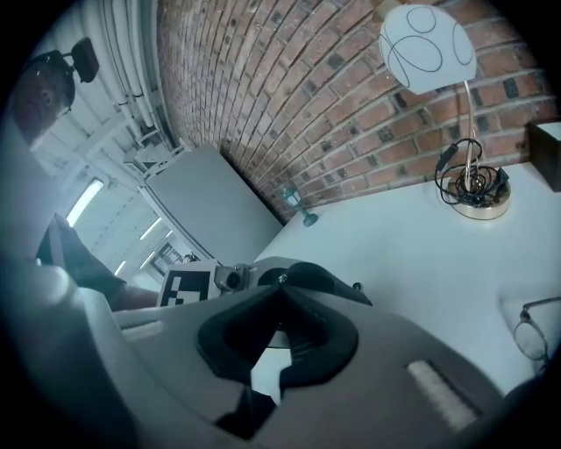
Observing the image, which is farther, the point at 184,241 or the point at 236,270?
the point at 184,241

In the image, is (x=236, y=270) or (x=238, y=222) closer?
(x=236, y=270)

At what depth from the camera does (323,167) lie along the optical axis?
49.3cm

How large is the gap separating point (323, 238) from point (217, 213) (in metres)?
0.649

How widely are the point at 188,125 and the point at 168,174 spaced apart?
2.346 feet

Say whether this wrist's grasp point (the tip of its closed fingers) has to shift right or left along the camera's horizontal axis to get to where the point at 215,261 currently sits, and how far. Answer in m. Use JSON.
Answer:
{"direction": "left", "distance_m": 0.076}

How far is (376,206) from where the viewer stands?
363mm

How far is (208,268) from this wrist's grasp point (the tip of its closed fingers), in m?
0.087

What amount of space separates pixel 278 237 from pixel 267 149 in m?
0.461

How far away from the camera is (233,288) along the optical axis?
0.135 metres

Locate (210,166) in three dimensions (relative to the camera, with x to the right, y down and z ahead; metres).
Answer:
(-0.477, -0.355, 0.769)

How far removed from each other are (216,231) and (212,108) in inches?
29.88

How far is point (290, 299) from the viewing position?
9.1 centimetres

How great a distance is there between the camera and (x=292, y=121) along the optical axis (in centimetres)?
42.1

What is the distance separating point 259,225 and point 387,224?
756 millimetres

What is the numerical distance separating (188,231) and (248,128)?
2.166 feet

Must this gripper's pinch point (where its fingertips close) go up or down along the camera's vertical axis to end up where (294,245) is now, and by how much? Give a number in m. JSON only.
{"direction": "down", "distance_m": 0.048}

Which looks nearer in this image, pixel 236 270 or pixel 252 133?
pixel 236 270

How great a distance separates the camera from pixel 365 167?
0.379m

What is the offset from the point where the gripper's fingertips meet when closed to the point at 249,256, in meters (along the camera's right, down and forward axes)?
(-0.221, 0.188, 0.741)

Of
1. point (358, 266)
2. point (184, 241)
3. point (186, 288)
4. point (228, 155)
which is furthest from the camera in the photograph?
point (228, 155)

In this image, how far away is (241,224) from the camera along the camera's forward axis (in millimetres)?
844

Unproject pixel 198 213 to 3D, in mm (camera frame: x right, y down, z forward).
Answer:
(-514, -41, 719)

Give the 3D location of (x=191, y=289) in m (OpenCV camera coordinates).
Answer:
(-0.097, 0.073, 0.113)

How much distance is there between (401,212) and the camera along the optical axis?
27.4 centimetres

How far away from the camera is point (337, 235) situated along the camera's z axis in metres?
0.399

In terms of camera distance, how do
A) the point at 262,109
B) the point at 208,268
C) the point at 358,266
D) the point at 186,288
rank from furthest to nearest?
the point at 262,109 > the point at 358,266 > the point at 208,268 > the point at 186,288
